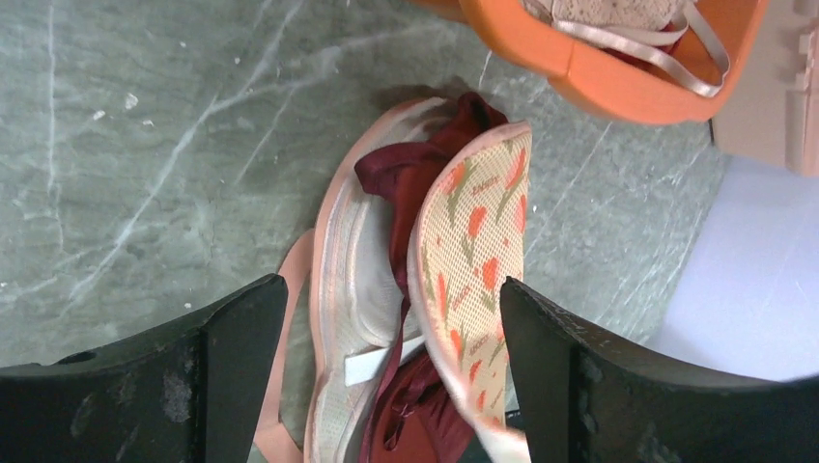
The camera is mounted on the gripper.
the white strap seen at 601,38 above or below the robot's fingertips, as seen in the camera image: above
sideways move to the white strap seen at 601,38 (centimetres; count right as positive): +12.4
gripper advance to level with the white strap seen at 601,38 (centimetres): 17.8
